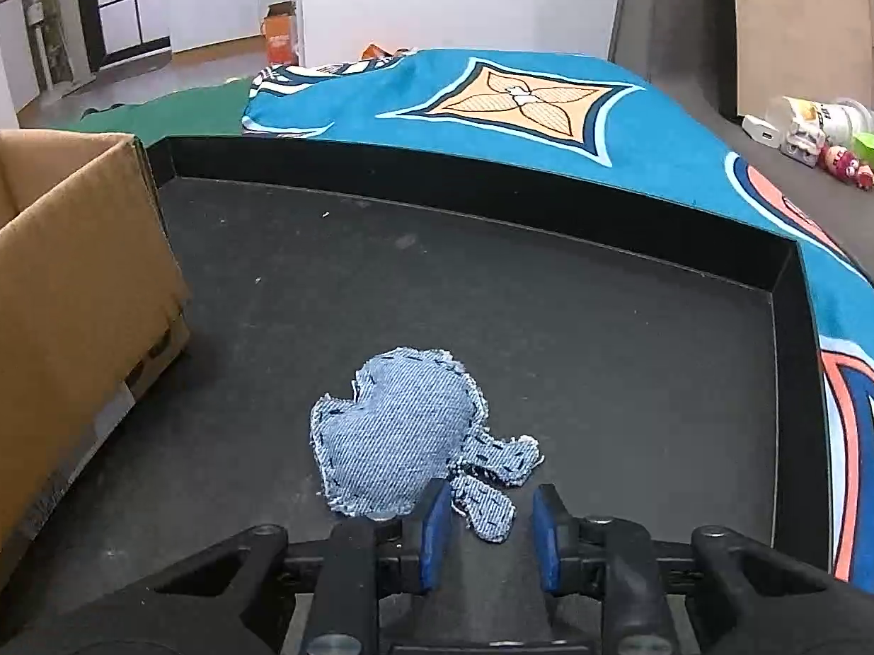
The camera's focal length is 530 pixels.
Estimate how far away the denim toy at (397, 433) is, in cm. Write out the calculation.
Real span ≈ 7.7 cm
Edges: (311, 417), (542, 460)
Span in the image = sqrt((542 - 311)^2 + (460 - 417)^2) = 235 px
Depth = focal length * real span / span in the image = 530 * 7.7 / 235 = 17.4 cm
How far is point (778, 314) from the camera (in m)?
0.223
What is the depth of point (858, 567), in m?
0.147
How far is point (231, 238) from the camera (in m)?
0.259
